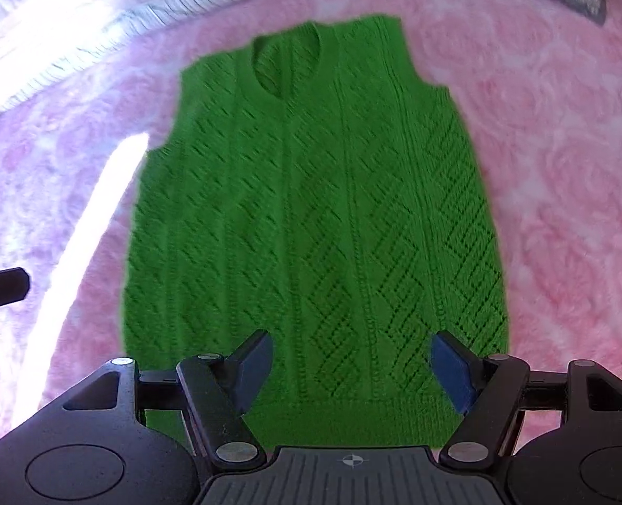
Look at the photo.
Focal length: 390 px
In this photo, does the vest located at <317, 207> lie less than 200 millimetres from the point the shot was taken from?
No.
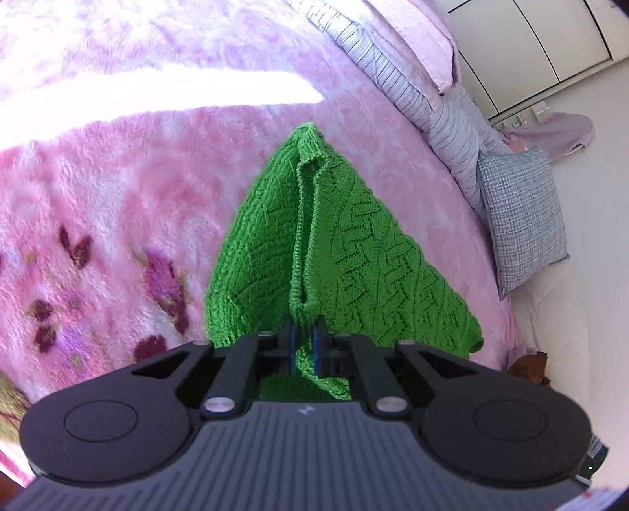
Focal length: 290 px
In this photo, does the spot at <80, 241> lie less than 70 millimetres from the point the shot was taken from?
No.
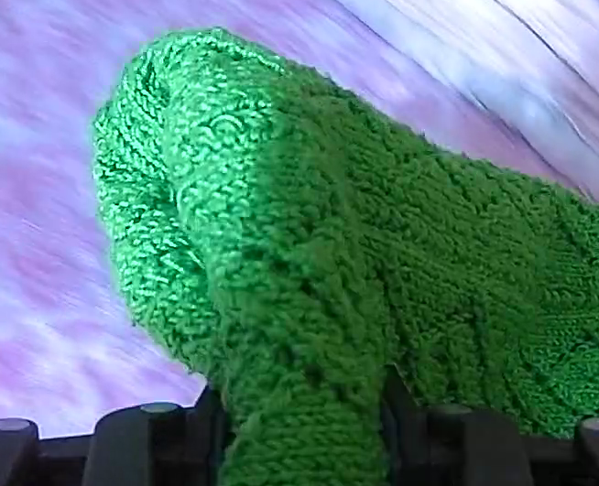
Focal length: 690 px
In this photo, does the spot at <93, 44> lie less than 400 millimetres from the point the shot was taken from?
No.
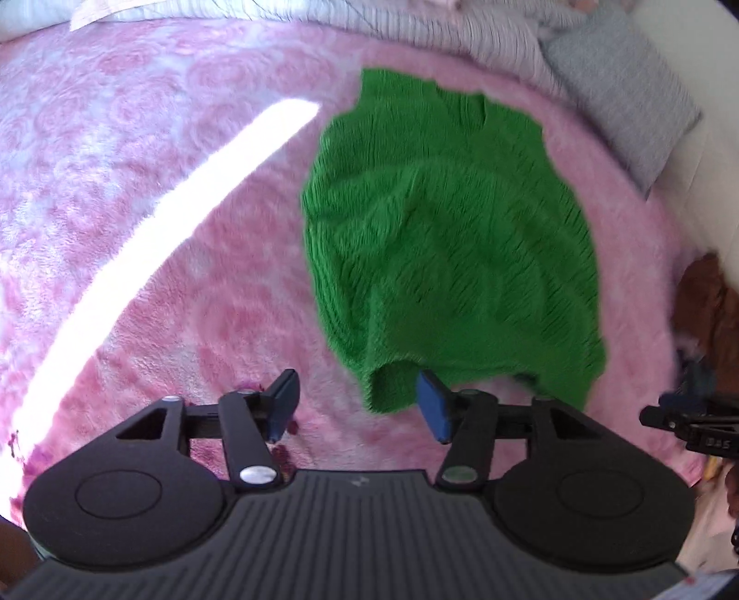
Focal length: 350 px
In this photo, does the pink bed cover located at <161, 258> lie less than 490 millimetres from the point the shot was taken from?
Yes.
